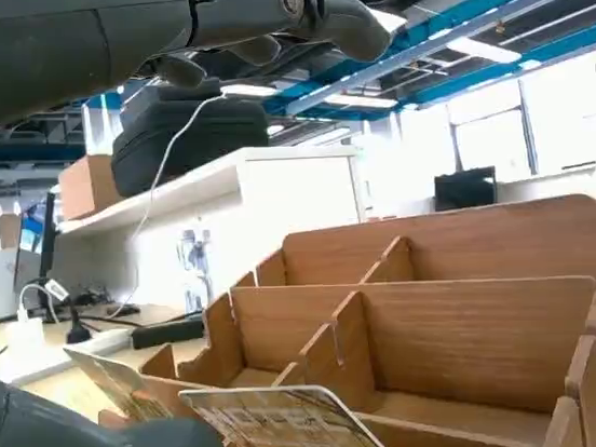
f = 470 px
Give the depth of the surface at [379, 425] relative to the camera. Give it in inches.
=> 5.9 in
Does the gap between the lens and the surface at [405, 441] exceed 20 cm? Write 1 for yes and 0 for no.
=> 0
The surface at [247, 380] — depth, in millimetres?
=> 290 mm
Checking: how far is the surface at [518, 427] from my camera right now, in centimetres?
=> 19.0 cm
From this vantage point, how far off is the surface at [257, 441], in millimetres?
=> 129 mm
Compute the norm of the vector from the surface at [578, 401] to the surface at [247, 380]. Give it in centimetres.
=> 19.6 cm
